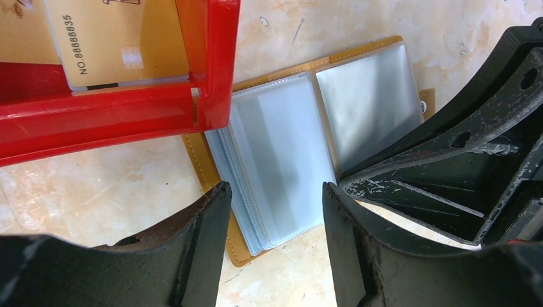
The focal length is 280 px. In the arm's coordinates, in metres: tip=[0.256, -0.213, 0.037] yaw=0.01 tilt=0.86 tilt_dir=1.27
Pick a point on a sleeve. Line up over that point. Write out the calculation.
Sleeve: at (281, 144)
Where the gripper would land: (267, 184)
Offset right in the image: about 0.008 m
Offset up in the image: about 0.024 m
Image right, in the arm's axes = (cos(yaw), sin(yaw)) = (cos(0.01), sin(0.01)) = (1.000, 0.010)
Image up, in the arm's axes = (-sin(yaw), cos(yaw)) = (-0.010, 1.000)
Move = offset right * image right + offset up * image up = 0.008 * (1.000, 0.010) + 0.024 * (-0.010, 1.000) = (0.008, 0.024) m
New position = tip + move = (0.256, -0.213) + (0.008, 0.024) = (0.264, -0.189) m
Distance to move = sqrt(0.008^2 + 0.024^2) = 0.025 m
Lined up before moving (within 0.02 m)? 0.025 >= 0.02, so no
